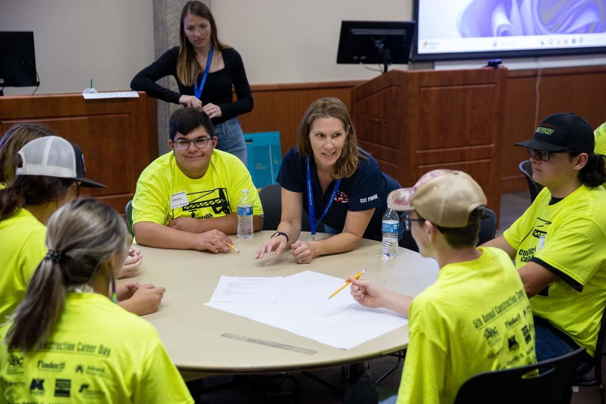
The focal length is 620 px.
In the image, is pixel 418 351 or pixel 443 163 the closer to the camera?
pixel 418 351

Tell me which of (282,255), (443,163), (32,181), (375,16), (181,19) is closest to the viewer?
(32,181)

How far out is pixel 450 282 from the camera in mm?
1591

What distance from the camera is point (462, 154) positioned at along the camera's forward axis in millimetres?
5301

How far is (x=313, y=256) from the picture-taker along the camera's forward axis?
2.64m

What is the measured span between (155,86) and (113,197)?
3.12 ft

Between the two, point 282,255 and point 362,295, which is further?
point 282,255

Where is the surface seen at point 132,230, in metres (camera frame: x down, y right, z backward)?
(0.14, -0.87, -3.17)

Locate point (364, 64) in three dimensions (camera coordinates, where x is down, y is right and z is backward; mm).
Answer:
(-1460, 659, -6641)

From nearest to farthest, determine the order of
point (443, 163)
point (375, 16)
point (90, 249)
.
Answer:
point (90, 249) < point (443, 163) < point (375, 16)

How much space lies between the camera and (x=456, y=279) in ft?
5.24

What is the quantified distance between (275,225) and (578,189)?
1.57 meters

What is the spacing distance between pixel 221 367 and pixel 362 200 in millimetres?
1244

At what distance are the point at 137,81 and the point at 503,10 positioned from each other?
4058mm

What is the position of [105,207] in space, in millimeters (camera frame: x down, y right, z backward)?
(13, -480, -1516)

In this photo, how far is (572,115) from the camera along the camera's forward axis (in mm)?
2396

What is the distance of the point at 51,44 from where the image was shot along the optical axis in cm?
557

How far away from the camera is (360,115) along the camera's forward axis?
5871mm

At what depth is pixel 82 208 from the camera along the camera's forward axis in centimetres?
147

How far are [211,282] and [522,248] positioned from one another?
125 centimetres

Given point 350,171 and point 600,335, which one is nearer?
point 600,335

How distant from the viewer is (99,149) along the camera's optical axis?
4.78 meters

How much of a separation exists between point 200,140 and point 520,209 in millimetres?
4316
